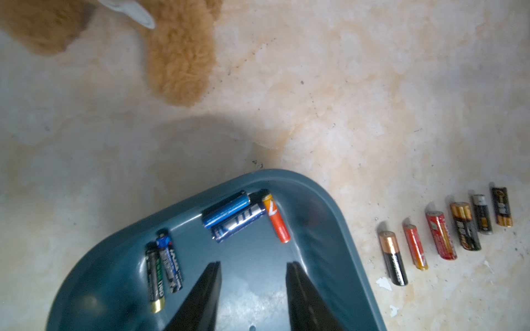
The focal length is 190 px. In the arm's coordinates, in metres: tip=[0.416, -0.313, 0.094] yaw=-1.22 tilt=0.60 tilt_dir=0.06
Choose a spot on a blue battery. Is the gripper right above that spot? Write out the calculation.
Blue battery: pixel (223, 230)
Where the gripper would land: (243, 235)
Gap right in the image ≈ -0.017 m
Gap up in the image ≈ 0.007 m
Image right, in the arm's axes = (cos(yaw), sin(yaw)) = (cos(-1.22), sin(-1.22)) = (0.344, -0.939)
Image up, in the arm's axes = (-sin(yaw), cos(yaw)) = (0.939, 0.344)
Move = gap right · image right + gap up · image up = -0.017 · (0.344, -0.939) + 0.007 · (0.939, 0.344) = (0.001, 0.018) m
New position = tip + move = (0.416, -0.313) + (0.001, 0.018) = (0.417, -0.295) m
Distance to move = √(0.001² + 0.018²) = 0.018 m
Lined up (within 0.02 m)? 0.018 < 0.02, so yes
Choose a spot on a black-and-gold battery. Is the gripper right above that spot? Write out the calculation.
Black-and-gold battery: pixel (387, 236)
Where the gripper would land: (243, 235)
Gap right in the image ≈ 0.143 m
Gap up in the image ≈ -0.007 m
Image right, in the arm's axes = (cos(yaw), sin(yaw)) = (cos(-1.22), sin(-1.22)) = (0.344, -0.939)
Image up, in the arm's axes = (-sin(yaw), cos(yaw)) = (0.939, 0.344)
Move = gap right · image right + gap up · image up = 0.143 · (0.344, -0.939) + (-0.007) · (0.939, 0.344) = (0.043, -0.137) m
New position = tip + move = (0.416, -0.313) + (0.043, -0.137) = (0.459, -0.450) m
Distance to move = √(0.043² + (-0.137)²) = 0.144 m
Lined up (within 0.02 m)? 0.144 ≥ 0.02, so no
